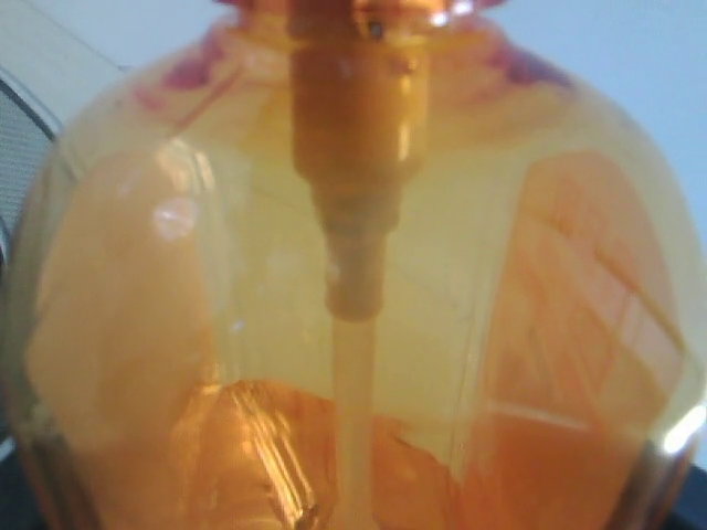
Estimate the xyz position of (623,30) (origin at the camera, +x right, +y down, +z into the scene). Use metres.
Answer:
(0.172, -0.135, 0.349)

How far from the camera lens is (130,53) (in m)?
0.414

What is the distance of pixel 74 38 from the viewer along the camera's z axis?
41.4 centimetres

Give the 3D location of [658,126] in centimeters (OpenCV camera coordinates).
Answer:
(20.9, -7.9, 37.5)

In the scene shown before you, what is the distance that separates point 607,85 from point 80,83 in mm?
357

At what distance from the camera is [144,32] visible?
0.405 m

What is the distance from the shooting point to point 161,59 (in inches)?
16.24

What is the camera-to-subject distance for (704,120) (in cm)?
36.8

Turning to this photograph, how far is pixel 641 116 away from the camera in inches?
14.72

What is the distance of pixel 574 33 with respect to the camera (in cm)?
35.5

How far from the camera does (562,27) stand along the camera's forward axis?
354 mm

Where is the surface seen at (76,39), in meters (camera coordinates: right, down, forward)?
(-0.208, -0.154, 0.415)

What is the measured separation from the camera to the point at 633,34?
0.350 meters

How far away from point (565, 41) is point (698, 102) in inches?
3.87
